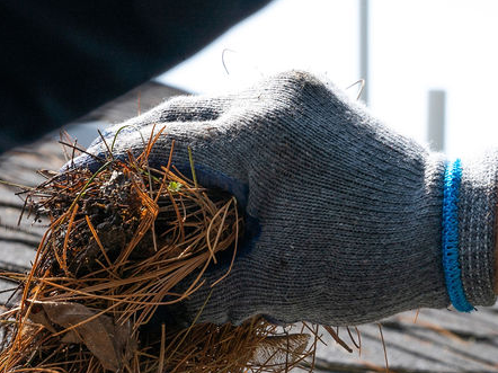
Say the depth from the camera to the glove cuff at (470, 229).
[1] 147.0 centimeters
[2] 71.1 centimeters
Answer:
2
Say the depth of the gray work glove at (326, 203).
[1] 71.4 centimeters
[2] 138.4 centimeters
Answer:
1
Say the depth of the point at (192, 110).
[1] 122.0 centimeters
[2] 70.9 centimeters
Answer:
2
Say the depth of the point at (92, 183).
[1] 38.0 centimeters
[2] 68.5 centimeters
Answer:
2
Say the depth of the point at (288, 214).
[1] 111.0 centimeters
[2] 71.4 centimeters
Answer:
2
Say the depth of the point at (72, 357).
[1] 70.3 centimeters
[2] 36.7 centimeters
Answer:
1
